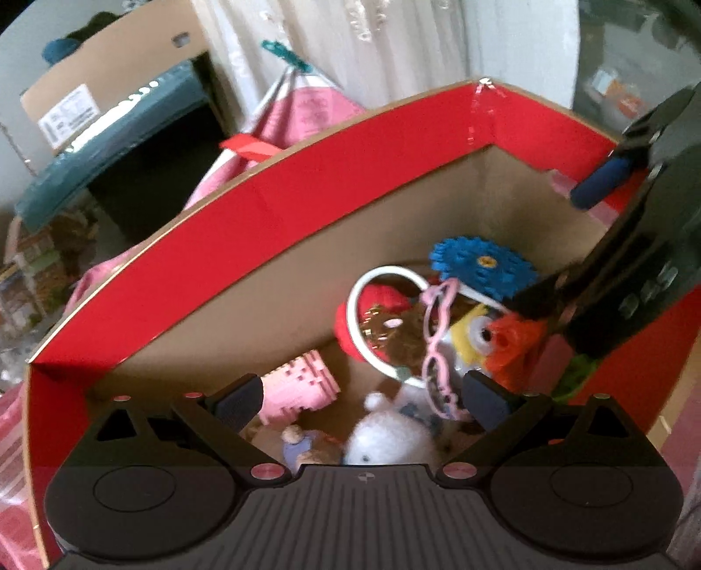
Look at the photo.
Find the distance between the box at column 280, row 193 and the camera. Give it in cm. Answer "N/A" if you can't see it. It's 22.9cm away.
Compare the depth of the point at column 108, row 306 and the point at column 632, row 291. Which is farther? The point at column 108, row 306 is the more distant one.
